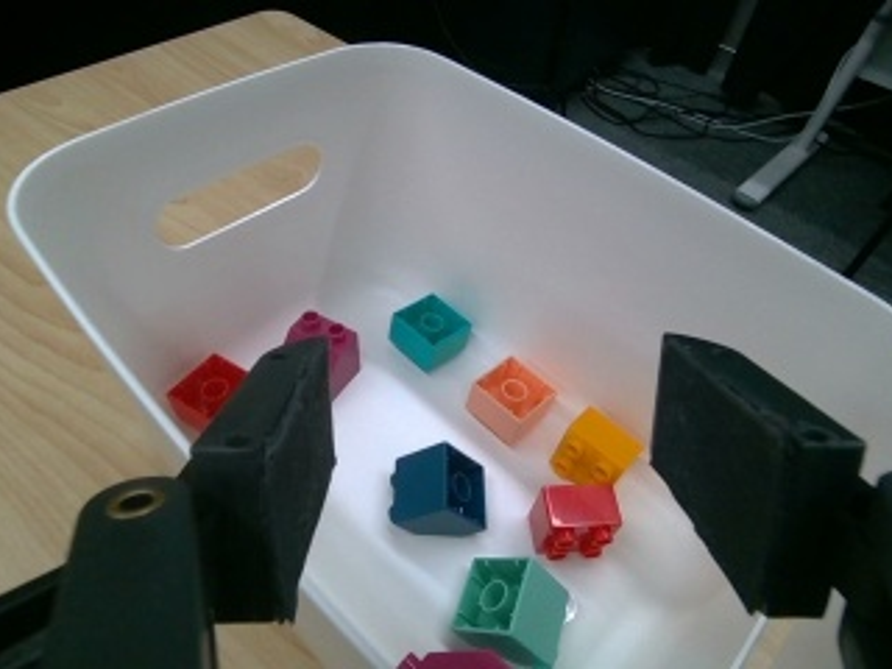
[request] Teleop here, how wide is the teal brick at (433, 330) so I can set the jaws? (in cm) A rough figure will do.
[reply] 4 cm
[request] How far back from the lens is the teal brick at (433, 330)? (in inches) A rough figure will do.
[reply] 13 in
